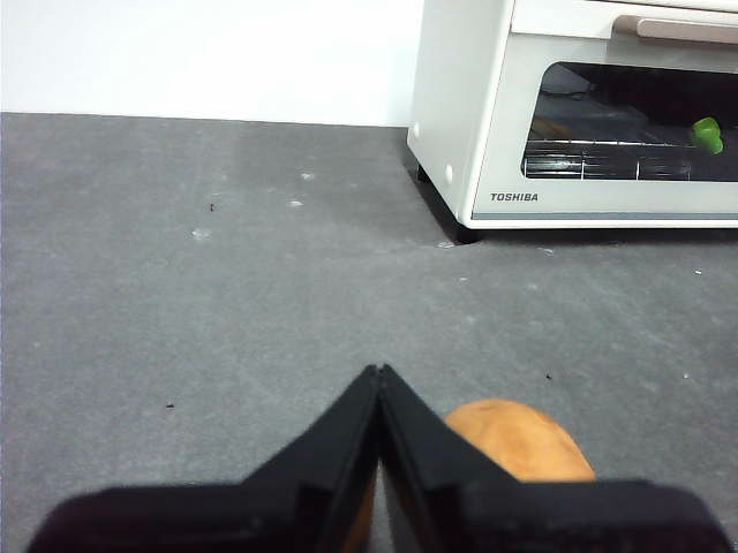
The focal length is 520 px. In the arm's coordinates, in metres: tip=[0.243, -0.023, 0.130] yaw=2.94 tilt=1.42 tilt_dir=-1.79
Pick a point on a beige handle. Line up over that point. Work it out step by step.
Beige handle: pixel (647, 28)
Where the gripper would land: below the image
Error right in the image ≈ 0.170 m
Error up in the image ≈ 0.289 m
Image right, in the arm's axes = (cos(yaw), sin(yaw)) = (cos(2.94), sin(2.94)) = (-0.980, 0.200)
Image up, in the arm's axes = (-sin(yaw), cos(yaw)) = (-0.200, -0.980)
Move = error right · image right + error up · image up = 0.170 · (-0.980, 0.200) + 0.289 · (-0.200, -0.980) = (-0.224, -0.249) m
Goal = tip + move = (0.243, -0.023) + (-0.224, -0.249) = (0.019, -0.272) m
Distance to move = √((-0.224)² + (-0.249)²) = 0.335 m
Already lined up (within 0.02 m)? 0.335 ≥ 0.02, so no
